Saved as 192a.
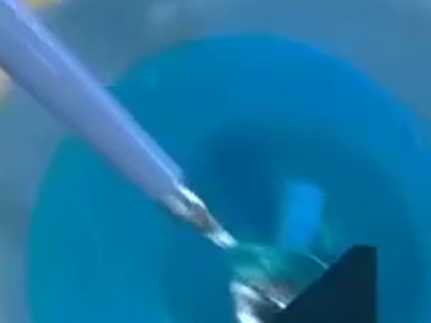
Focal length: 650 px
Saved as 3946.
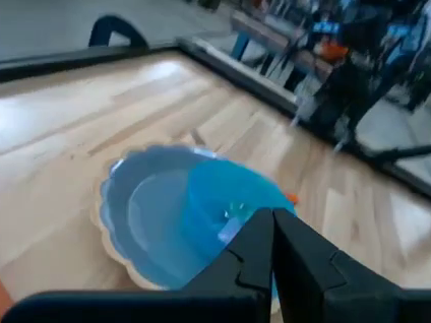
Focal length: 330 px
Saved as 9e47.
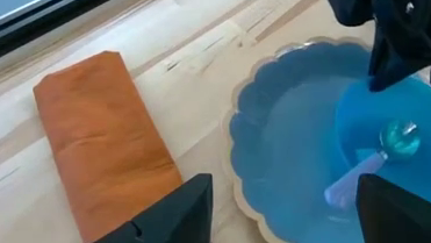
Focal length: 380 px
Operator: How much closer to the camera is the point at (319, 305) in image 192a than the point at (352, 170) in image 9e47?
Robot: 8.9 inches.
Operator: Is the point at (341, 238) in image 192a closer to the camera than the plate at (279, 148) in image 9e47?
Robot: Yes.
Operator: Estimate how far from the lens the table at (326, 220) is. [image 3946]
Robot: Around 17.4 inches.
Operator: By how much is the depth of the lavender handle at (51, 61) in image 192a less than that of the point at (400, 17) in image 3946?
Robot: 11.4 inches.
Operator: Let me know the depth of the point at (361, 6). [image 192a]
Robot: Around 8.6 inches.
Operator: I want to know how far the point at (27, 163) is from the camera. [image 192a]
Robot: Around 10.4 inches.
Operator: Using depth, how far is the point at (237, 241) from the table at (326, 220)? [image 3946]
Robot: Around 15.7 inches.
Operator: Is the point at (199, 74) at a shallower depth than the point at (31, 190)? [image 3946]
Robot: No.
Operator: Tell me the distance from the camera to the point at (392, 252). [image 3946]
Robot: Around 17.4 inches.
